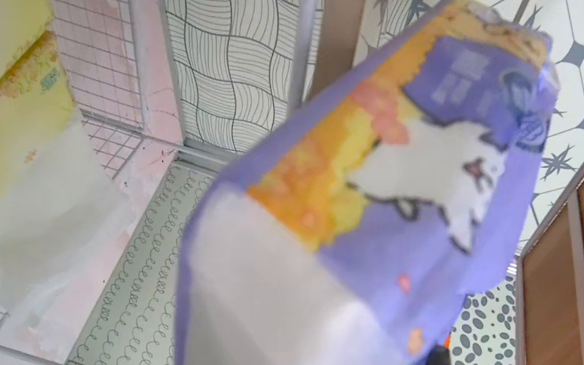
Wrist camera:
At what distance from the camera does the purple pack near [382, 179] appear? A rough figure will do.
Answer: About 8cm
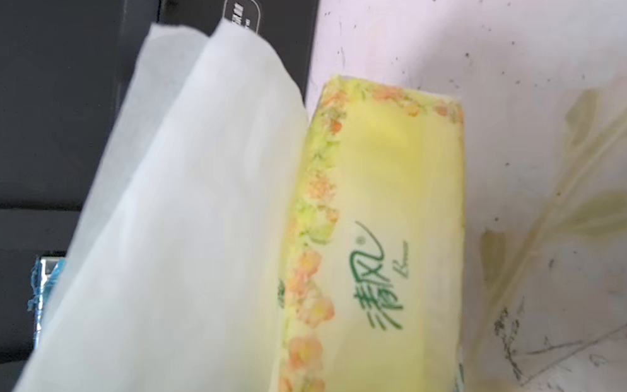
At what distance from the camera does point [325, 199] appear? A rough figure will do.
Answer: About 9cm
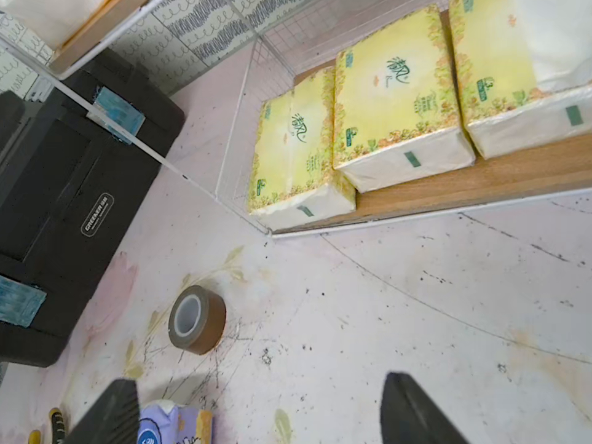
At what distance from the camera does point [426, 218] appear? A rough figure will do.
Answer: About 34cm
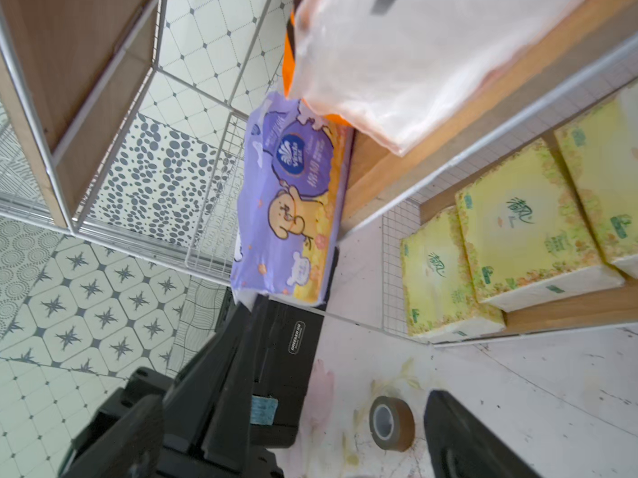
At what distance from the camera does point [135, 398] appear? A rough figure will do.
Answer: About 16cm
